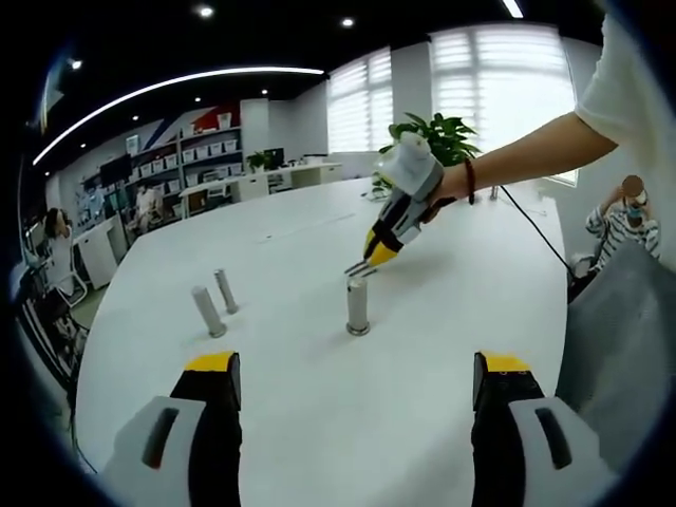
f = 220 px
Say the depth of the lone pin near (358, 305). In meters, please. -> 0.219 m
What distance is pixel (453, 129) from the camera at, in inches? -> 27.7 in
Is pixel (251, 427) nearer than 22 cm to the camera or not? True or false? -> true
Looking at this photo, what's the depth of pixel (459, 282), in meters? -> 0.313 m
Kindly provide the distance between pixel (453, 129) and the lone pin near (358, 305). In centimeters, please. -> 82.6 cm
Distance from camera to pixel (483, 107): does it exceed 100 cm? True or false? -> true
